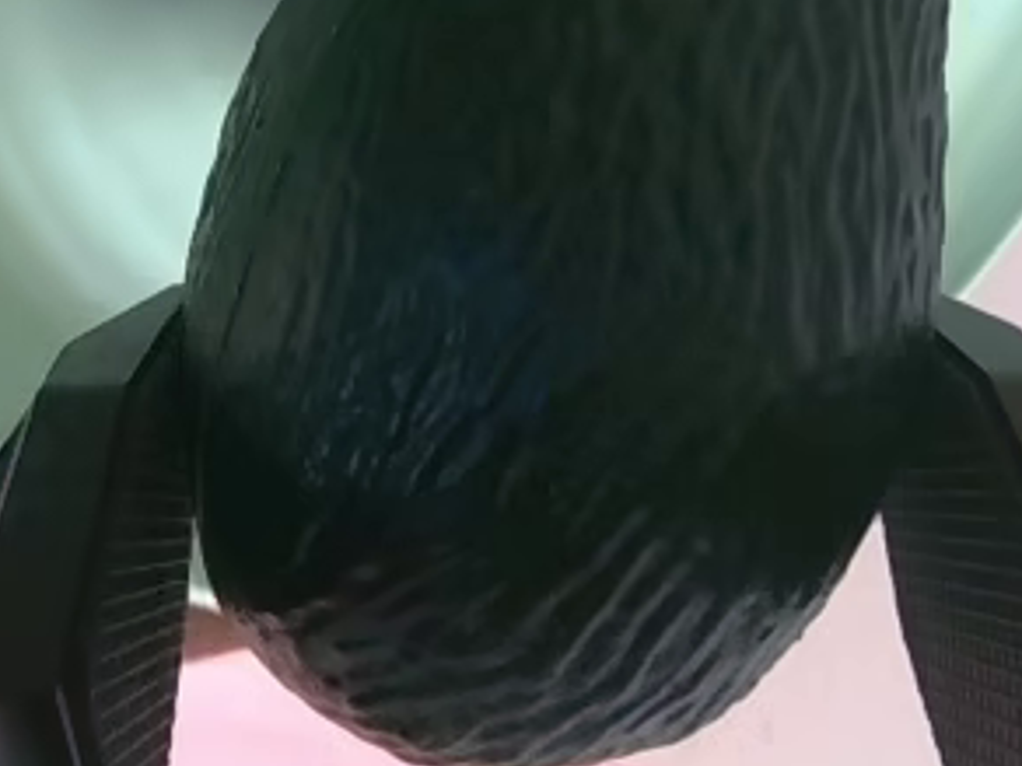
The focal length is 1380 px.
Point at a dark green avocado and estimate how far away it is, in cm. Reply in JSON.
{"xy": [593, 141], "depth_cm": 8.6}
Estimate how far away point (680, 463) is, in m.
0.090
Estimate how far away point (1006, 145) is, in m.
0.225
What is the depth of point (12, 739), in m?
0.077
